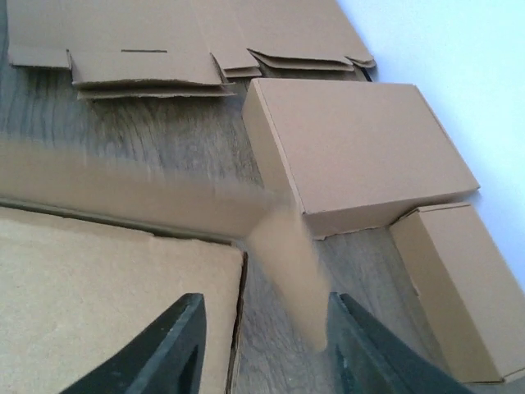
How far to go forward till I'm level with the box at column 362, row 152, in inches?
11.4 in
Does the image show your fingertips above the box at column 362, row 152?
no
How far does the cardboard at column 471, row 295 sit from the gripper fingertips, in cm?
32.7 cm
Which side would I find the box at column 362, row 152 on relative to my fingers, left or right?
right
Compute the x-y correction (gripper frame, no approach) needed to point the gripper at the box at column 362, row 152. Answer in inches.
4.4 in to the right; 1.5 in down
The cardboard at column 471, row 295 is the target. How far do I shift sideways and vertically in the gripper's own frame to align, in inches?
8.5 in to the right; 6.3 in down
